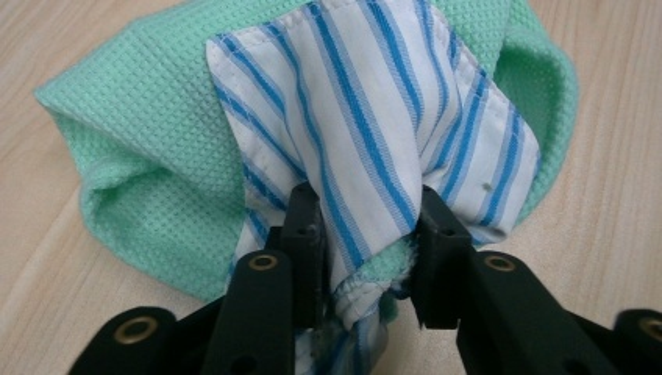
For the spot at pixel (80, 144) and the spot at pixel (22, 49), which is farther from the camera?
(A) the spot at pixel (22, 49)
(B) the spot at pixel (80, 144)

(A)

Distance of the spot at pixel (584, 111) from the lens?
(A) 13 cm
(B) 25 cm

(A)

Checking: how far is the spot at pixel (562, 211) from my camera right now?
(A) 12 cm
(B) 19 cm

(A)

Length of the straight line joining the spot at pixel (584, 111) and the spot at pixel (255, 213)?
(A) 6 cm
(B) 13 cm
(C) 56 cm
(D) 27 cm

(B)

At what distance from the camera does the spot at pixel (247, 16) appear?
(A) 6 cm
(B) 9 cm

(B)

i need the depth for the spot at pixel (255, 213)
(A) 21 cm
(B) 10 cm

(B)

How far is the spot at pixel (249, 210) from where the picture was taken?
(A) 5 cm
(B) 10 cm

(B)

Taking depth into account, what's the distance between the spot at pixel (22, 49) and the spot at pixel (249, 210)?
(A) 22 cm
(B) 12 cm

(B)

